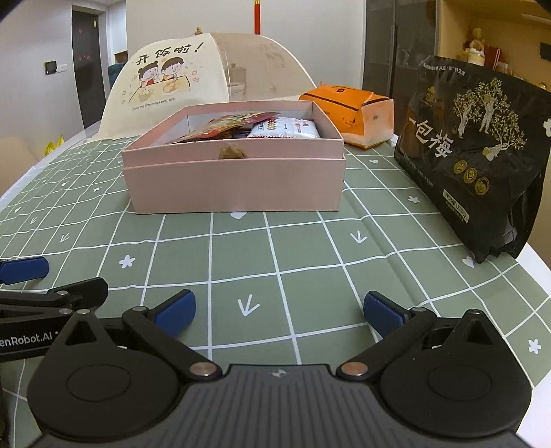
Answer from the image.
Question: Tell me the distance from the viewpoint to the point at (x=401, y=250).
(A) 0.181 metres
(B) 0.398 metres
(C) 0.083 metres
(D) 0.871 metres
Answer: (A)

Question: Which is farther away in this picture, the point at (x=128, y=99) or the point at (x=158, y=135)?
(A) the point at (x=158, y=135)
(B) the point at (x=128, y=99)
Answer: (B)

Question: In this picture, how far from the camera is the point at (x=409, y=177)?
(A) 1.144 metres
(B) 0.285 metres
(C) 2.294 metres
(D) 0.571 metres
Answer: (B)

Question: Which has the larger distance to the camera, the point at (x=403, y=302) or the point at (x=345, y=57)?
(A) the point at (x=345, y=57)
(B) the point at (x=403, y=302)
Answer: (A)

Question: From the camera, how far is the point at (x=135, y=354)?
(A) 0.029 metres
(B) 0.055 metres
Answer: (B)

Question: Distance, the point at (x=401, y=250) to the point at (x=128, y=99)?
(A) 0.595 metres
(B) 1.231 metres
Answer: (A)

